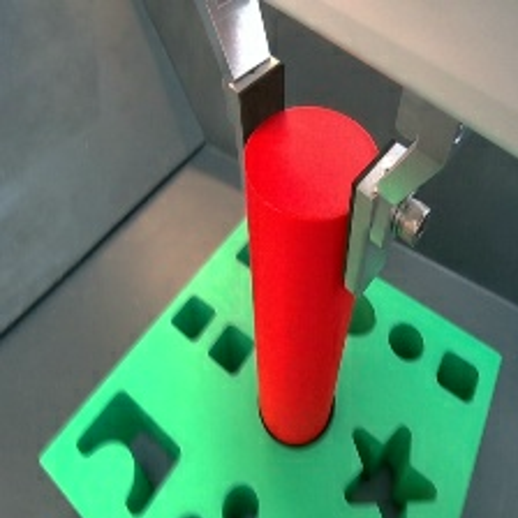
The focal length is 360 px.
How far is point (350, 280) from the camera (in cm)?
13.6
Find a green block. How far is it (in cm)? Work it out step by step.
Location: (190, 500)
Edge pixels: (112, 374), (459, 515)
Size in the image = sqrt((459 - 112)**2 + (515 - 374)**2) = 375 px
True size ~ 23.8 cm
Depth = focal length * true size / size in the image = 360 * 23.8 / 375 = 22.8 cm
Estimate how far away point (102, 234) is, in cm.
39.9
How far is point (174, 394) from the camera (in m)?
0.250
